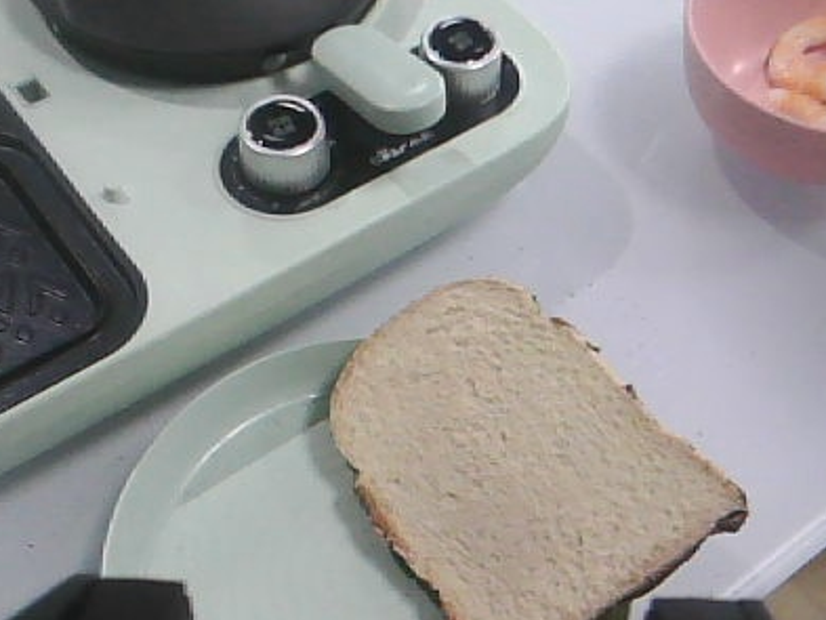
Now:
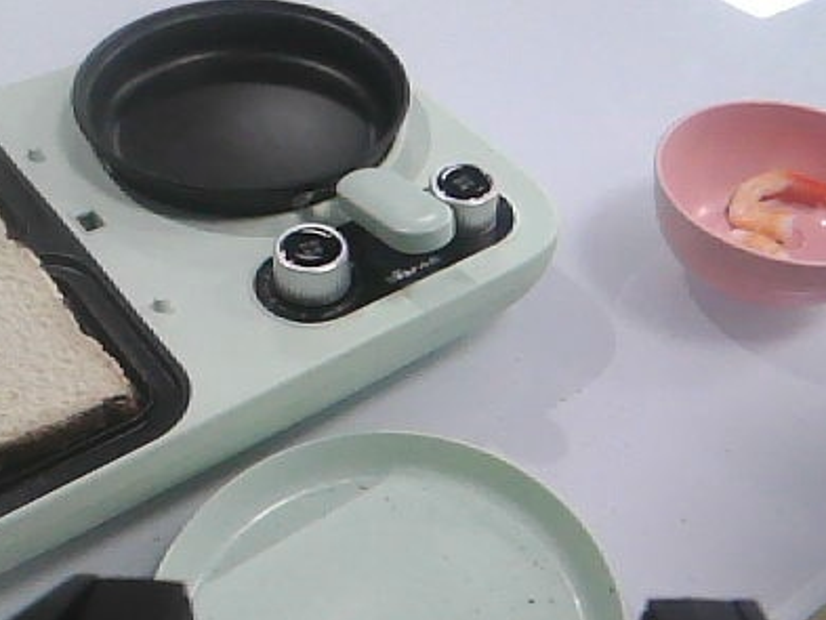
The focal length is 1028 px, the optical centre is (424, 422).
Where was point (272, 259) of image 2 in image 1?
[237, 140]
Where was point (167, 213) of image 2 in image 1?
[120, 80]
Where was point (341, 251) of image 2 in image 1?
[317, 128]
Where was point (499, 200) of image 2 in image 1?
[502, 61]
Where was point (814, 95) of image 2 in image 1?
out of view
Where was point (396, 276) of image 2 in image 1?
[382, 156]
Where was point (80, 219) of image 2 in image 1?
[21, 89]
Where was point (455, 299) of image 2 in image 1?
[449, 183]
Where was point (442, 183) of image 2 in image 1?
[435, 42]
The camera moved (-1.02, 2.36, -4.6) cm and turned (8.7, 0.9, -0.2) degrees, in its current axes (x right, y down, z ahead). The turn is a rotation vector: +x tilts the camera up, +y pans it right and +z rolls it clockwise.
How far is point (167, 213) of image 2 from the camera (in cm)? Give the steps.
Same point in image 1: (120, 80)
Lens distortion: small
With the camera's turn undone = (120, 80) rotated by (-8.7, -0.9, 0.2) degrees = (115, 244)
Disparity in x = 115 − 167 = -52 px
Pixels from centre = 115 − 424 = -309 px
Depth = (focal length × move right − pixels from centre × move ahead) ÷ disparity = (1028 × (-1.02) − (-309) × (-4.6)) ÷ (-52) = (-1048.56 − 1421.4) ÷ (-52) = -2469.96 ÷ (-52) = 47.5 cm
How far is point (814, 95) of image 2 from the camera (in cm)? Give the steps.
Same point in image 1: out of view, so can't triangulate
Estimated depth ≈ 67.0 cm
